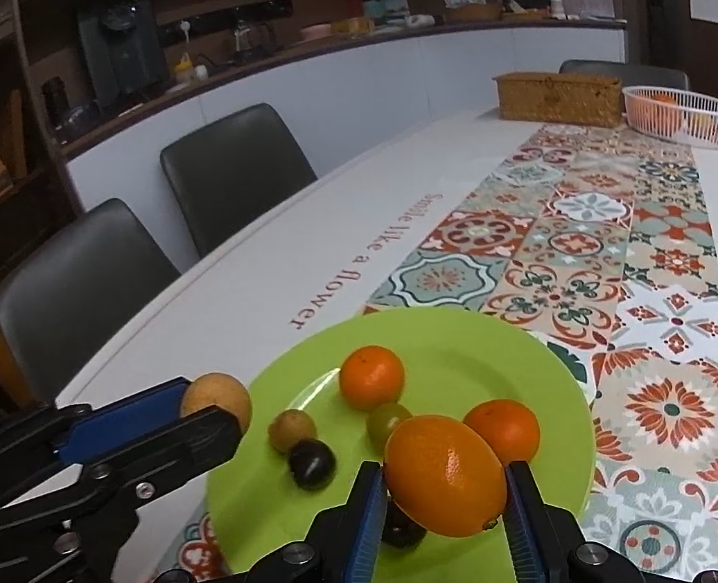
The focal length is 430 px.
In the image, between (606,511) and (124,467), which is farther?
(606,511)

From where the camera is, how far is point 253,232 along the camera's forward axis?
0.582 meters

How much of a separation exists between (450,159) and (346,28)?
150.7 centimetres

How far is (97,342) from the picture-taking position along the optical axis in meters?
0.713

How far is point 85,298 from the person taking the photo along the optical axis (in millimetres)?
710

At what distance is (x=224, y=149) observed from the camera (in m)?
1.000

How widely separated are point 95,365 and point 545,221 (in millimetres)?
512

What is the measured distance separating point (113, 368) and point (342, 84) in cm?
125.4

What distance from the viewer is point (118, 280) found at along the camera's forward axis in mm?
752

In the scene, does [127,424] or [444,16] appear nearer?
[127,424]

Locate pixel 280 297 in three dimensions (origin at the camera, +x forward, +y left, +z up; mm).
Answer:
(412, 77, -4)

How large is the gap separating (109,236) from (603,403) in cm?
86.2

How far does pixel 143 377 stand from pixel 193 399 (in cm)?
28.2

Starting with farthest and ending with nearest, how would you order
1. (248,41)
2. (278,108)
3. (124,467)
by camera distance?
(248,41)
(278,108)
(124,467)

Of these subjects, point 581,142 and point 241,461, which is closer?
point 241,461

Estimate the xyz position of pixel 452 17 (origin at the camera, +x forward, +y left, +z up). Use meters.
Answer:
(1.664, -0.351, 1.294)

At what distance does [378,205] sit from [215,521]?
0.428 m

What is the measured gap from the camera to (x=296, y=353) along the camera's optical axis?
296 mm

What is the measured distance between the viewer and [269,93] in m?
1.146

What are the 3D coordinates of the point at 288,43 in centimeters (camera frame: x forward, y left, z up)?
(162.0, 35.1, 107.5)

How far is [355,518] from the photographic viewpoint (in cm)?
8.4

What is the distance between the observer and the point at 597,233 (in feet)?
1.208

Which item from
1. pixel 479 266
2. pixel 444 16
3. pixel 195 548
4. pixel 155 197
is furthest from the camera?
pixel 444 16
